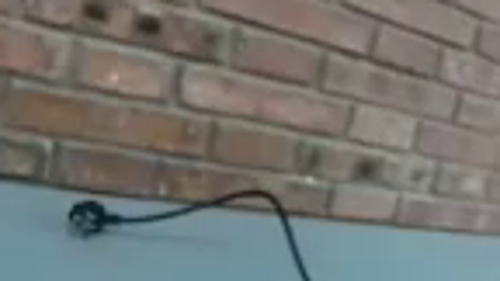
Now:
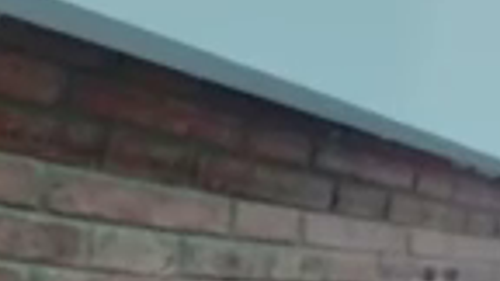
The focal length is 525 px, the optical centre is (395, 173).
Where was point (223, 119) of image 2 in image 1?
out of view
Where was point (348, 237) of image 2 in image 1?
out of view
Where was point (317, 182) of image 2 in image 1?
out of view
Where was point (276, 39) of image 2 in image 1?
out of view
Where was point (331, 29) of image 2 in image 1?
out of view
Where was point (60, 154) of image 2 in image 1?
out of view
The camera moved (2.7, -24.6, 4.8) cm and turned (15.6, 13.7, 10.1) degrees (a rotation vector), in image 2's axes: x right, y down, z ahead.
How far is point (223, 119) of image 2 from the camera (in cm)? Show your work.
In image 1: out of view, so can't triangulate
Depth ≈ 66.2 cm
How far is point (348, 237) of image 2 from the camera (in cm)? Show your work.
In image 1: out of view, so can't triangulate
Depth ≈ 82.0 cm
